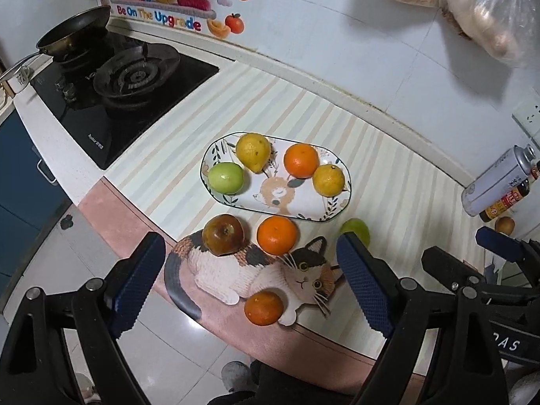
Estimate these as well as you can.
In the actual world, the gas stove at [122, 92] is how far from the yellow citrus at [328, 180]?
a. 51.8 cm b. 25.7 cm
a

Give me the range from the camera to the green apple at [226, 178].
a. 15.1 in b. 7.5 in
a

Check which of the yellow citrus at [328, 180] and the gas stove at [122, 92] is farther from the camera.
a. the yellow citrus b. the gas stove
b

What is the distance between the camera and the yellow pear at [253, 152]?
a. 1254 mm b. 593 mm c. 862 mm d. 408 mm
d

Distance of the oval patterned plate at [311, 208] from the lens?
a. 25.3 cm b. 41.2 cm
b

